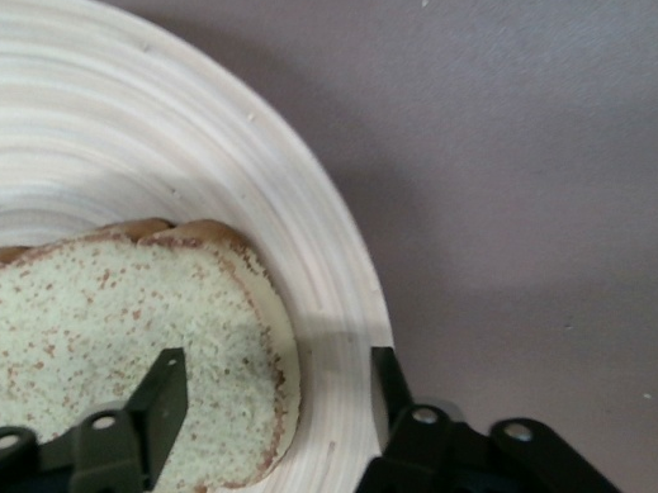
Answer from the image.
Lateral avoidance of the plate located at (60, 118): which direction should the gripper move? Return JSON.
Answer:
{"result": "right"}
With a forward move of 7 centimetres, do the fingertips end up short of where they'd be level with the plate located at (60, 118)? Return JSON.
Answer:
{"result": false}
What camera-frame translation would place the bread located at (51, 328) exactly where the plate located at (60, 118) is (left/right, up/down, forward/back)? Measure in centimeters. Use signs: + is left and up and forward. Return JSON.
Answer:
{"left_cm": -0.5, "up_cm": 8.1, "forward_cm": -0.3}
